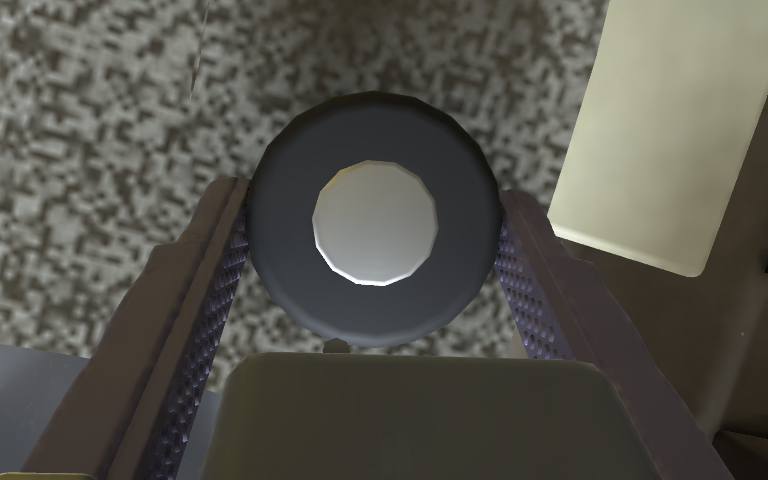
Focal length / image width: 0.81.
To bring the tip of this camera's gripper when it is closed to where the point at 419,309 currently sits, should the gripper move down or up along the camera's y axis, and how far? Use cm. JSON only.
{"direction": "down", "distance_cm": 2.5}

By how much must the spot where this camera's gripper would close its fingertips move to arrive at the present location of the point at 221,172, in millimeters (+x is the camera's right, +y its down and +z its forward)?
(-45, -12, 15)

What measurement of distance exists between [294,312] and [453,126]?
59mm

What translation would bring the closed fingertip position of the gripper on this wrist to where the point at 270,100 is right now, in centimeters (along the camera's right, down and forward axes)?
(-3.0, -3.3, 1.2)

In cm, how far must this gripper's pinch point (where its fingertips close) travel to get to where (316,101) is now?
3.8

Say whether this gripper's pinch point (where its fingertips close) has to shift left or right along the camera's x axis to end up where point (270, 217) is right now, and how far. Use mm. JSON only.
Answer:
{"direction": "left", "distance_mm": 24}

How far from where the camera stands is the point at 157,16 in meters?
0.18

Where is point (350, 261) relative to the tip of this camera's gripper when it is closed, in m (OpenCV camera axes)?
(-0.005, 0.013, -0.019)

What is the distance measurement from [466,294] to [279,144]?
2.28 inches

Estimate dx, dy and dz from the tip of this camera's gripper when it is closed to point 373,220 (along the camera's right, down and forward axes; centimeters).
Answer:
(0.1, 0.3, -1.9)

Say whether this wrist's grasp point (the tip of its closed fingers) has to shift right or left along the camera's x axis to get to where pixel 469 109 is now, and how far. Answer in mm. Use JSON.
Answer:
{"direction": "right", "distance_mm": 29}

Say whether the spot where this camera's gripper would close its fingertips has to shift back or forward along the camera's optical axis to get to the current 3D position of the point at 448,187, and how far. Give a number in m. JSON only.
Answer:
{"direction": "back", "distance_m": 0.019}

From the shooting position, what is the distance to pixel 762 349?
1.10 metres

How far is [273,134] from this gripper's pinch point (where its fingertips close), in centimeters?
3.9

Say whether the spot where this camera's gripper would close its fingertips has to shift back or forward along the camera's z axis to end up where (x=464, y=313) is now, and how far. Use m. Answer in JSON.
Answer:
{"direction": "forward", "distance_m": 0.022}

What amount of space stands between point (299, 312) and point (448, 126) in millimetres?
57

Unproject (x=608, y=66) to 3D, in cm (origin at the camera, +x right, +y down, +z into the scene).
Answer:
(25.5, -19.7, 70.8)

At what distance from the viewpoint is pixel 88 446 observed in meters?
0.08

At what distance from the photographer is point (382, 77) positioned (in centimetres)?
18.5

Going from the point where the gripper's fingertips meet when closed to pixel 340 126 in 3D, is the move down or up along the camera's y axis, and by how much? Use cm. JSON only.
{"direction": "up", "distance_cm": 1.9}
